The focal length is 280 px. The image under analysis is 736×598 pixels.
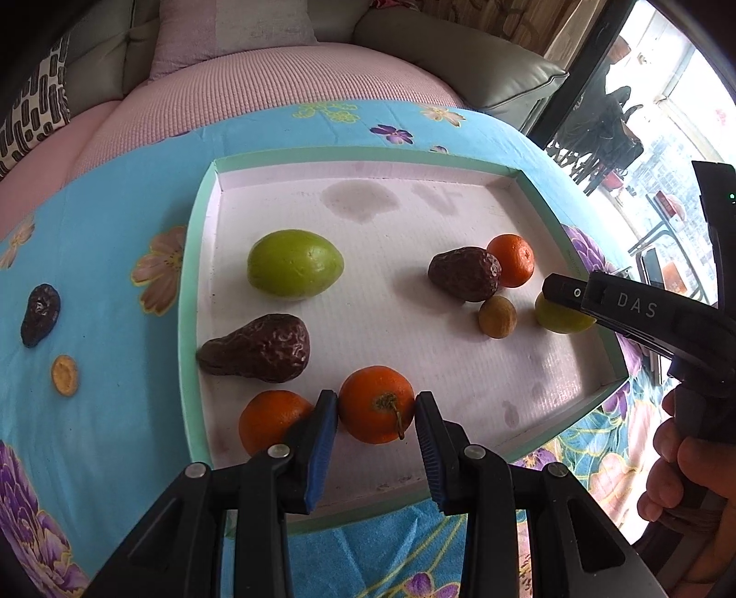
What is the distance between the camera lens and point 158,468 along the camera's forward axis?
10.4 centimetres

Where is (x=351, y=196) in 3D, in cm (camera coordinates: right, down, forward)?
(-1.7, -10.0, 20.5)

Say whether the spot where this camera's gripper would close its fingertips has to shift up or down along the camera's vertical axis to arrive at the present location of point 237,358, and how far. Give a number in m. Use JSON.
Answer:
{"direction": "up", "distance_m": 0.019}

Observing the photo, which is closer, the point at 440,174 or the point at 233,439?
the point at 233,439

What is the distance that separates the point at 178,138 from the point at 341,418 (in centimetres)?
33.5

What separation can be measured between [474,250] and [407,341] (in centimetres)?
7.0

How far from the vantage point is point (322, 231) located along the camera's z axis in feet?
0.61

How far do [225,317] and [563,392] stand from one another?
0.24 m

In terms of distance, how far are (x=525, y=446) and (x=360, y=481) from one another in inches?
3.70

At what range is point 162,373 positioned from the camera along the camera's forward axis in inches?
4.98

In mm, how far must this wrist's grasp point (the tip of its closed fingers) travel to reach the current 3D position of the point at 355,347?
35

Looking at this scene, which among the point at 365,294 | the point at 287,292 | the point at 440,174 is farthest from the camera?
the point at 440,174

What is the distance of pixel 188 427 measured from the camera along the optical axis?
0.10 m

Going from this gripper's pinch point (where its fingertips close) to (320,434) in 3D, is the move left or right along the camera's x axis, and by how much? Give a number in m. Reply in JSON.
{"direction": "left", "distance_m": 0.018}

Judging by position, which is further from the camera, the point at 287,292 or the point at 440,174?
the point at 440,174

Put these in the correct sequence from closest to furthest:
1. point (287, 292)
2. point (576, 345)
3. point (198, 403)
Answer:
point (198, 403) → point (287, 292) → point (576, 345)

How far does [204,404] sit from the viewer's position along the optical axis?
4.64 inches

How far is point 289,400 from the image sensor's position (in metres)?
0.11

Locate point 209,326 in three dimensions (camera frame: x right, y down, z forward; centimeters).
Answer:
(-9.3, 0.1, 14.2)

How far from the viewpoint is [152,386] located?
12.2 centimetres

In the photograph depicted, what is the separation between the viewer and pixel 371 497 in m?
0.12

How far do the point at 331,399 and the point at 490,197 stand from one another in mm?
248

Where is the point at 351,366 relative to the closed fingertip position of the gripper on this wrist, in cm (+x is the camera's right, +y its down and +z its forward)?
(-1.1, -1.2, 2.1)

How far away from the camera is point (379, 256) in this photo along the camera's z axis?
7.30 inches

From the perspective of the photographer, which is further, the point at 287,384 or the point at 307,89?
the point at 307,89

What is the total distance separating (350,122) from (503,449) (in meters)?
0.34

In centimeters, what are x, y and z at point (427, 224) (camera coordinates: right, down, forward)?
(4.2, -7.8, 20.9)
